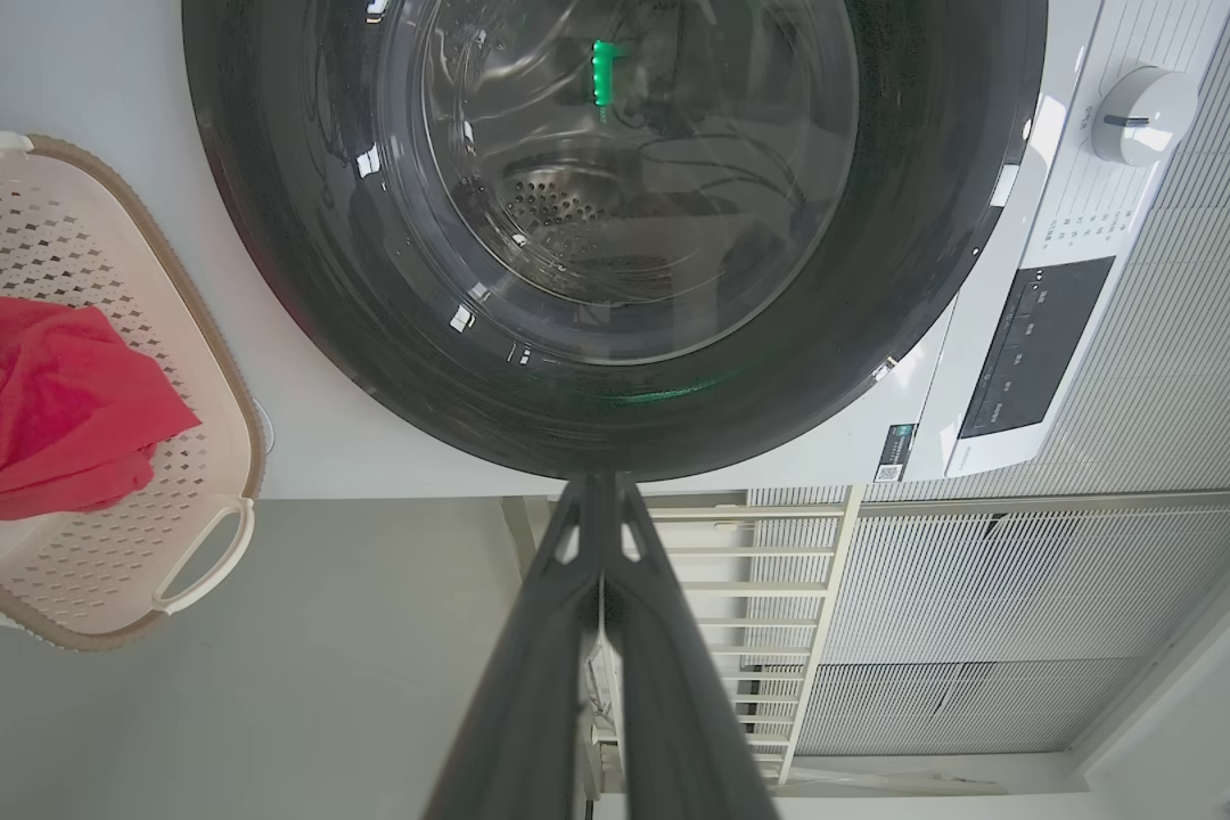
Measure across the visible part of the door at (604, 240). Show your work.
Physical span ≈ 46.1 cm
Edges: (246, 240), (983, 240)
Span in the image = 983 - 246 = 737 px
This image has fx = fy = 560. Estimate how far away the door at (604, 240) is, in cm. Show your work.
Depth = focal length × physical span / span in the image = 560 × 46.1 / 737 = 35.0 cm
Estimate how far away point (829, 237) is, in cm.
36.1
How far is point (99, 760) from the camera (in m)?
0.43
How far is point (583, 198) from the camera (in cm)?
40.1
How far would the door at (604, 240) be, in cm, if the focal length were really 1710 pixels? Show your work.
Depth = focal length × physical span / span in the image = 1710 × 46.1 / 737 = 107.0 cm
